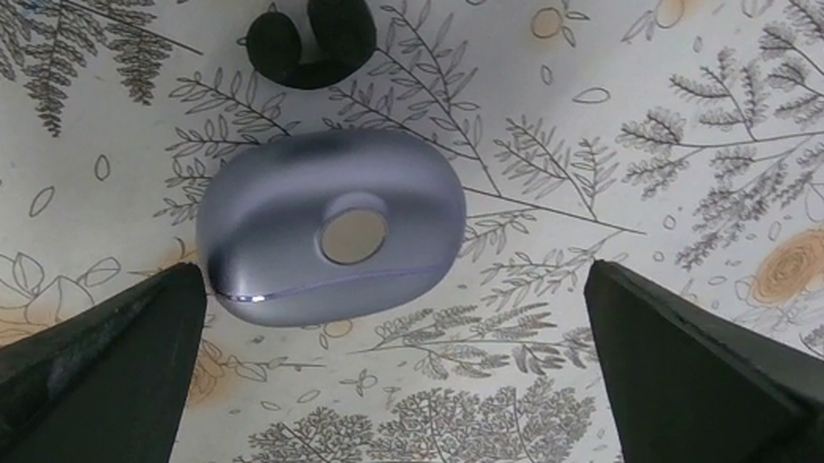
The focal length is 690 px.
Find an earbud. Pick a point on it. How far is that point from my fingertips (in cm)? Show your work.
Where the fingertips would meet: at (394, 275), depth ≈ 14.9 cm
Earbud: at (343, 24), depth ≈ 13.7 cm
Forward = object depth − fingertip depth = 13.7 − 14.9 = -1.2 cm
Right of the fingertips ≈ -1.0 cm
Down from the fingertips ≈ -5.2 cm
Distance = √(forward² + right² + down²) = √((-1.2)² + (-1.0)² + (-5.2)²) = 5.4 cm
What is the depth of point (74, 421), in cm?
9.1
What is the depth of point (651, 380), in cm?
11.2
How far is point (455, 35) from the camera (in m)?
0.16
